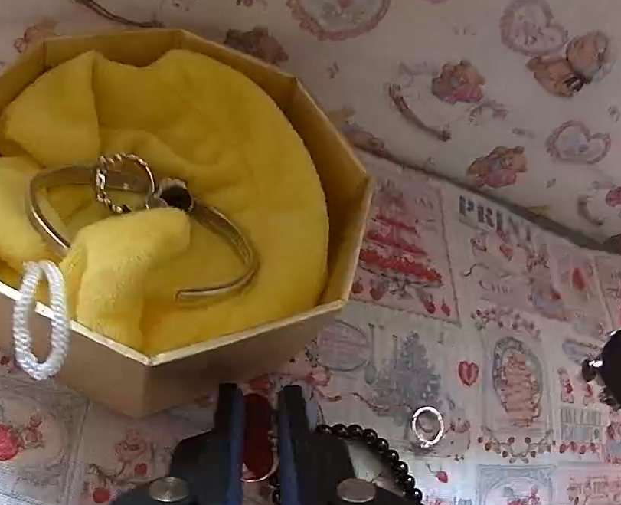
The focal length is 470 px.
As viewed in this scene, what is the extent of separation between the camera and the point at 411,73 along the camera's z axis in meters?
0.179

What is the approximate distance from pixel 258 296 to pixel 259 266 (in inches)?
0.51

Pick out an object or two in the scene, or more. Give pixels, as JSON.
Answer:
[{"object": "gold octagonal box", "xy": [225, 372]}]

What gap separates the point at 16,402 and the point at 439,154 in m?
0.202

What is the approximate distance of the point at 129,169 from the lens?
0.470 feet

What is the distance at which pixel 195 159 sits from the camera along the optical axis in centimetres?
15.2

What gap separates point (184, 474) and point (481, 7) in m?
0.173

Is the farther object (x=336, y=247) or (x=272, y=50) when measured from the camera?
(x=272, y=50)

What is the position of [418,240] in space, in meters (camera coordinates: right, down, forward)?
(0.046, -0.005, 0.198)

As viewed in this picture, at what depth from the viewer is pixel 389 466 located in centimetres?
13.9

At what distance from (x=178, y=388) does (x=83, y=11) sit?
0.143 meters

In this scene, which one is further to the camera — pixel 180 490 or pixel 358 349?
pixel 358 349

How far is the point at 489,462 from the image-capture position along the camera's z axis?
15.6 centimetres

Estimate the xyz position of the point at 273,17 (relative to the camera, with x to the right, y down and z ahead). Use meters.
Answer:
(-0.011, -0.087, 0.158)

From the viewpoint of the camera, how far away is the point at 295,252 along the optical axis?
0.133 m

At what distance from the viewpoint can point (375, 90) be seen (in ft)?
0.618

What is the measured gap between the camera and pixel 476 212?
0.226 metres

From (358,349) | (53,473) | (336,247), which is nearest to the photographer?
(53,473)
